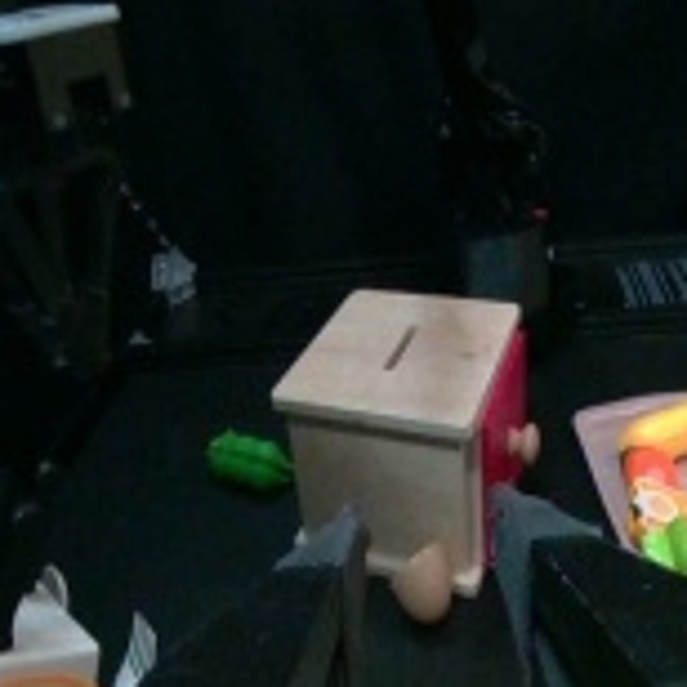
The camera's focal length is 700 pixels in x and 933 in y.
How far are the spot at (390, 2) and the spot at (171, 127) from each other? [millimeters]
298 mm
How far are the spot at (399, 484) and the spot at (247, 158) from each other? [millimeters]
526 mm
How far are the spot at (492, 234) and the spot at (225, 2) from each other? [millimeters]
395 mm
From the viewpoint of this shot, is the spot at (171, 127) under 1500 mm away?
Yes
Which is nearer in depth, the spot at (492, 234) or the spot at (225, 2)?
The spot at (492, 234)
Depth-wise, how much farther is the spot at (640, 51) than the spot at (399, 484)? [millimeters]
327 mm
